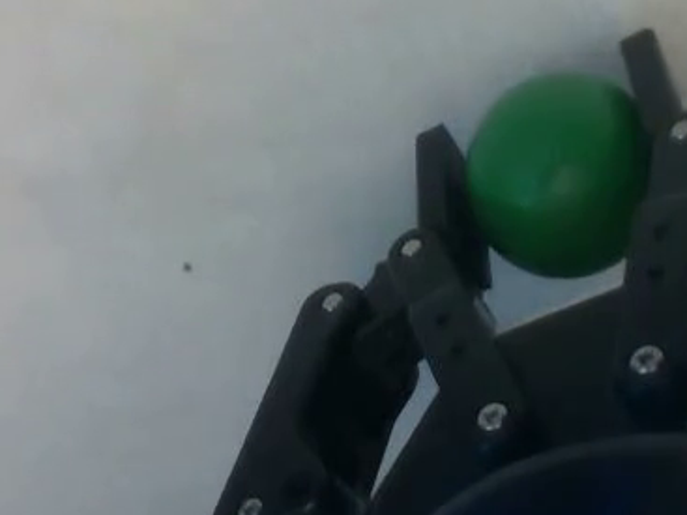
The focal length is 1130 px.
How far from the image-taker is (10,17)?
31.4 centimetres

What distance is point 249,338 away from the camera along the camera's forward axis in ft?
1.179

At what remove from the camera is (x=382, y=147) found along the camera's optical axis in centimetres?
30.6

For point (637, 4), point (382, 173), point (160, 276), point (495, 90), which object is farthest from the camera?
point (160, 276)

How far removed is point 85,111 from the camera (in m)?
0.326

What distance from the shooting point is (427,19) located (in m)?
0.280

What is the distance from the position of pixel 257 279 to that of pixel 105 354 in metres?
0.068

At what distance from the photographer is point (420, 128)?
0.299 m

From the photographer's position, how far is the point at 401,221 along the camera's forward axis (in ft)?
1.042

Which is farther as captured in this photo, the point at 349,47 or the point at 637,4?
the point at 349,47

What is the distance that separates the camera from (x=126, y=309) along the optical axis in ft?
1.203

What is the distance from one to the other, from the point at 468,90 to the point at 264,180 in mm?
67

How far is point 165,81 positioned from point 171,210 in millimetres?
42

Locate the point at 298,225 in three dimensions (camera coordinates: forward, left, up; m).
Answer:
(0.329, 0.013, 0.009)

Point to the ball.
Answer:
(560, 175)

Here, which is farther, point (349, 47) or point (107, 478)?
point (107, 478)

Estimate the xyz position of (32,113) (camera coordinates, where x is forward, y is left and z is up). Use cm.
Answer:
(33.1, 8.8, 4.1)

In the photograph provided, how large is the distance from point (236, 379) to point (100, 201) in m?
0.073
